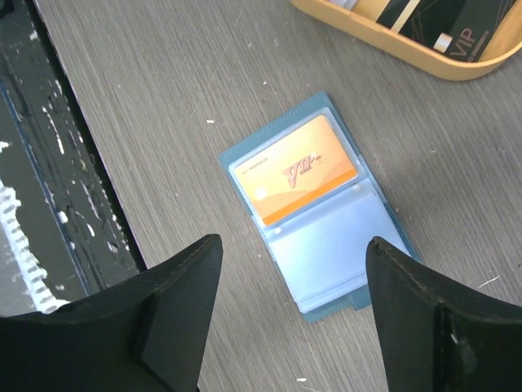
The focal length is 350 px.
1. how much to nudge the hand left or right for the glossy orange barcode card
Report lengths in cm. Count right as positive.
0.8
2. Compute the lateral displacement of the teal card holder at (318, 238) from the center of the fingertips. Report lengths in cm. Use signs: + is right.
1.9
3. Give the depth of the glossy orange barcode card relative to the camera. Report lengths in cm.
27.6
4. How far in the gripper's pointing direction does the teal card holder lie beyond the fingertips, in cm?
7.0
